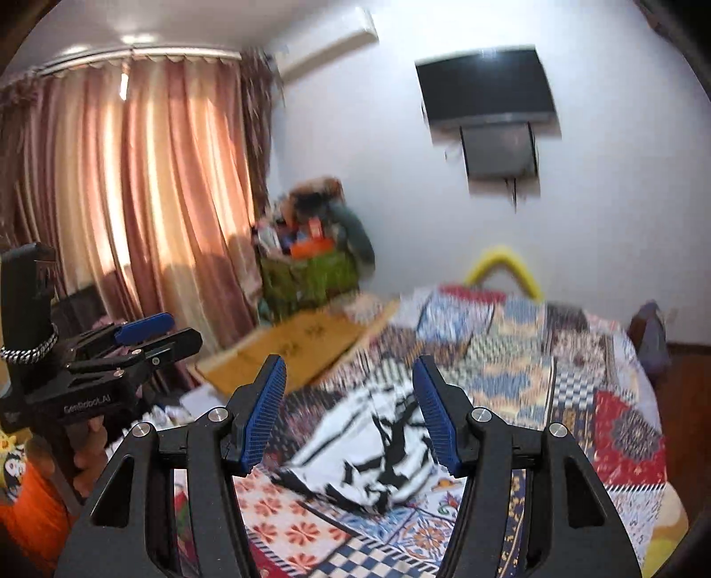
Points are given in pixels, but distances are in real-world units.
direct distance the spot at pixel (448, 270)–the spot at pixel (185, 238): 1.7 m
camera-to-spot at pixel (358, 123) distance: 1.6 m
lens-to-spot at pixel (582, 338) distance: 0.5 m
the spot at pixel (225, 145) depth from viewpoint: 1.7 m
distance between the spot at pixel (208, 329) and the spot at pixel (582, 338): 1.9 m
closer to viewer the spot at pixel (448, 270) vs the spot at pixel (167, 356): the spot at pixel (167, 356)
